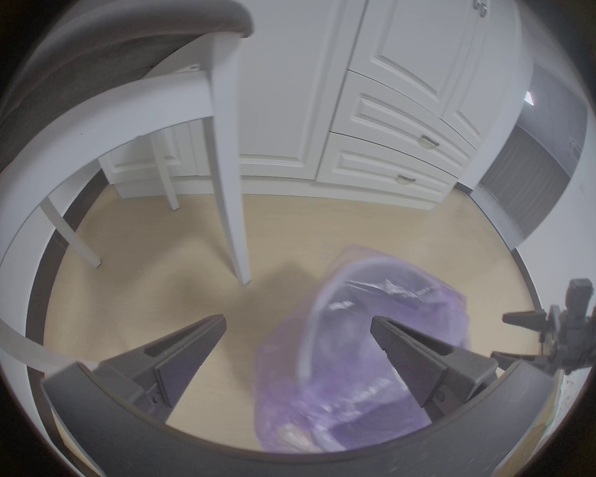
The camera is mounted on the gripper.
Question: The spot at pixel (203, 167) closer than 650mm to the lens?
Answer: yes

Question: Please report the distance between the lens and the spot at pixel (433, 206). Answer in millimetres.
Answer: Close to 774mm.

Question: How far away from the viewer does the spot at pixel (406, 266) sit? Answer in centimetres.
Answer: The spot at pixel (406, 266) sits about 18.9cm away.

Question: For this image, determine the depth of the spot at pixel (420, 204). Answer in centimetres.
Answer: It's roughly 74.2cm from the lens.

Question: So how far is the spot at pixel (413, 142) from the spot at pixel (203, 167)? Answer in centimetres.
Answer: I get 72.3cm.

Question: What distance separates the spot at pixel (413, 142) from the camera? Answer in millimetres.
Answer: 445mm or so.

